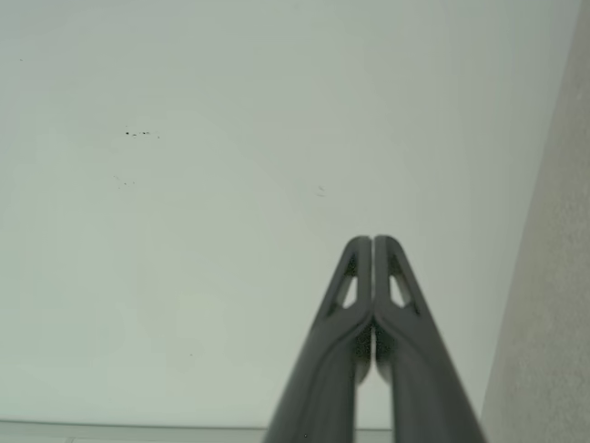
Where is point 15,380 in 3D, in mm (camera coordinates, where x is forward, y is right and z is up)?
(1053, -605, -347)

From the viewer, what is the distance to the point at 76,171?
2.356ft

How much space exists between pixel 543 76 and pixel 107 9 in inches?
21.24

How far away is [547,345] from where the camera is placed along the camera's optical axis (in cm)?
32.8

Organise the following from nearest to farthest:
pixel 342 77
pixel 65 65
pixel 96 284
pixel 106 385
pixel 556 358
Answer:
pixel 556 358 < pixel 342 77 < pixel 65 65 < pixel 96 284 < pixel 106 385

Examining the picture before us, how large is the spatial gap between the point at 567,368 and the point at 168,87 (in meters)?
0.560

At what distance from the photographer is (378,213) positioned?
0.664 m

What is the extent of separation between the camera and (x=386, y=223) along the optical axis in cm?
66.6

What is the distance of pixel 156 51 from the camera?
0.592m

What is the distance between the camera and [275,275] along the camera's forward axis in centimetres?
76.8

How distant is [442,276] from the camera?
71.1cm

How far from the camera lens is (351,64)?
0.549 m

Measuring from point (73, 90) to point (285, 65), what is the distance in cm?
29.6

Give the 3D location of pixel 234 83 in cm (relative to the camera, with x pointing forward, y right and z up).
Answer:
(59.5, -7.6, 18.0)

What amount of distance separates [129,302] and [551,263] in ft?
2.437

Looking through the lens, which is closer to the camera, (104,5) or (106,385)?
(104,5)

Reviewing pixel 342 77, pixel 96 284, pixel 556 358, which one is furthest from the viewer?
pixel 96 284

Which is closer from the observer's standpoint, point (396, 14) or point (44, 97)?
point (396, 14)

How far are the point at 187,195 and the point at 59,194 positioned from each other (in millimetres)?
205

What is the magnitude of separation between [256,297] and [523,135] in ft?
1.684

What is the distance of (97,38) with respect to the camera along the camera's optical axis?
59.9cm

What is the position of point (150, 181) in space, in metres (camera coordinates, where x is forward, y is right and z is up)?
(0.706, -0.213, 0.060)

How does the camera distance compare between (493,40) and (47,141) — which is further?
(47,141)
